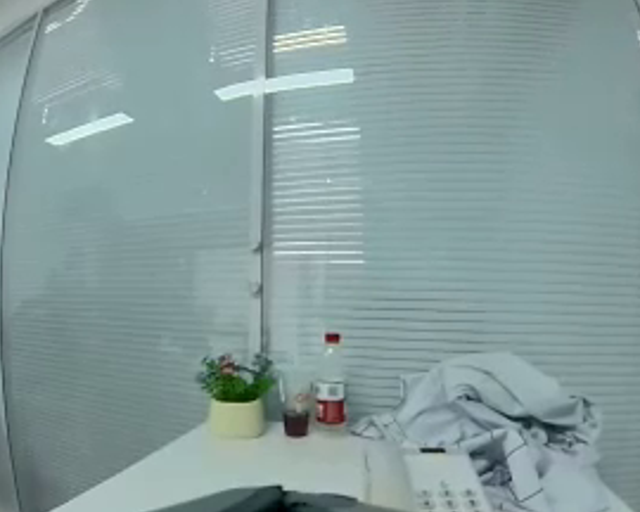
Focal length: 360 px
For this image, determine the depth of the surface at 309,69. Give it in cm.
Approximately 92.1 centimeters.
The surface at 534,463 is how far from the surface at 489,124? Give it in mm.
About 724 millimeters, straight-line.
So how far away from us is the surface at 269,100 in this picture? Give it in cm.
About 92.9 centimeters from the camera.
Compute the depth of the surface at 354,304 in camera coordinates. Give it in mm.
The surface at 354,304 sits about 819 millimeters away.
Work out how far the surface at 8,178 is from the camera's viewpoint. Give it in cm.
112.3 centimeters, roughly.
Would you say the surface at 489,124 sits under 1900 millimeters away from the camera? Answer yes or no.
Yes.
